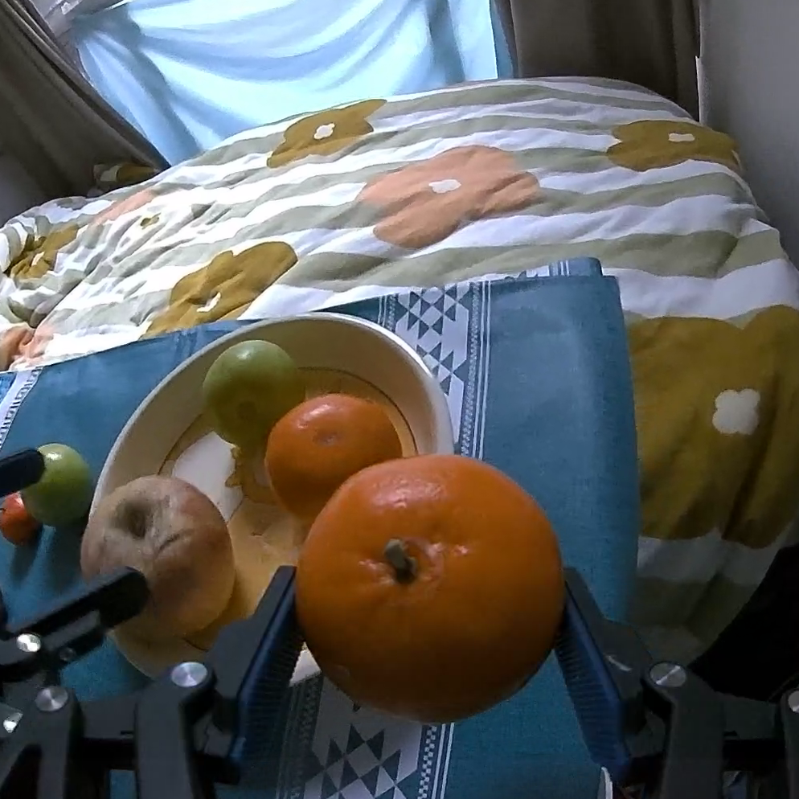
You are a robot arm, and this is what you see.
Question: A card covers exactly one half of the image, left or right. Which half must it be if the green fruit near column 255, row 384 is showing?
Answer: right

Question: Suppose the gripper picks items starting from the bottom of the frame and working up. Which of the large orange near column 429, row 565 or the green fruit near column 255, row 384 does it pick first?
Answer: the large orange

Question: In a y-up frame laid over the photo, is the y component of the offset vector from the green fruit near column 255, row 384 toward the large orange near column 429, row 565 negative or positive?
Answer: negative

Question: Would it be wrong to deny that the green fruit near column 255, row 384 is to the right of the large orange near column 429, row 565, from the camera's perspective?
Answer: no

